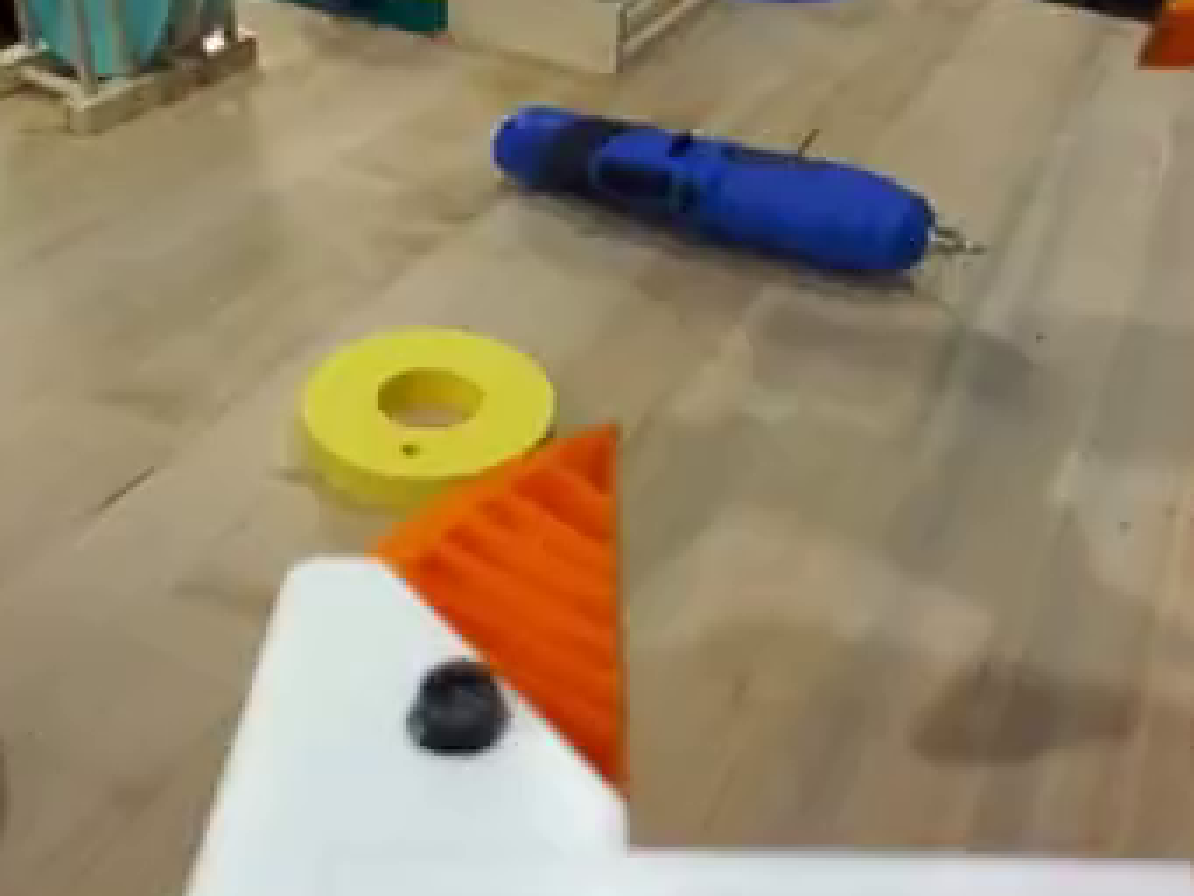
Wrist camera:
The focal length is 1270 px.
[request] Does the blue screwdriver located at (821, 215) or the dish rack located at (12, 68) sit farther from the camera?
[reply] the dish rack
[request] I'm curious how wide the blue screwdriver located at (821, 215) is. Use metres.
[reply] 0.043 m
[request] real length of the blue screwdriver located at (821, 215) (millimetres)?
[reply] 228 mm
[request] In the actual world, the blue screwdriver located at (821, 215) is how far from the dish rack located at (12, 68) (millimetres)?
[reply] 430 mm
